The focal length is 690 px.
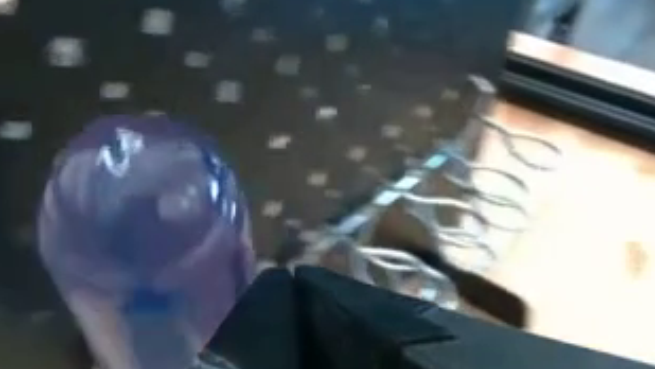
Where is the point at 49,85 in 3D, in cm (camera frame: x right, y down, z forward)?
(-5.4, -1.9, 12.8)

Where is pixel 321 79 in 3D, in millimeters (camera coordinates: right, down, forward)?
(-3, -32, 209)

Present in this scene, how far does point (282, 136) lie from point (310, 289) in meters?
0.114

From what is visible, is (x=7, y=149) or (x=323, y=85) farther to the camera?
(x=323, y=85)

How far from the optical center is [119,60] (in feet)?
0.458

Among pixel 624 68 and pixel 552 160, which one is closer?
pixel 552 160

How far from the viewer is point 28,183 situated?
0.433 ft

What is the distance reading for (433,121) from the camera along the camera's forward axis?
0.300 m

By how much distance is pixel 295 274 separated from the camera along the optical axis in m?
0.101

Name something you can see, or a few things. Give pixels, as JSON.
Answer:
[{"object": "blue handle", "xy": [174, 348]}]

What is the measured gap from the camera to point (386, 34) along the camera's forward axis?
0.232m

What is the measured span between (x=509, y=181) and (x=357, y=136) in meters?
0.307

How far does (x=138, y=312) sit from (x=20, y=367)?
0.207 ft

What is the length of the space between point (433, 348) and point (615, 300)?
1.324 ft

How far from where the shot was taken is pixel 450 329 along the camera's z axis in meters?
0.071

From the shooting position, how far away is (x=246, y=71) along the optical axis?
6.95 inches

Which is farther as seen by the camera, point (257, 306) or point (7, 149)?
point (7, 149)

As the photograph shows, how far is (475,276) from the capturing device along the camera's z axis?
1.346 ft
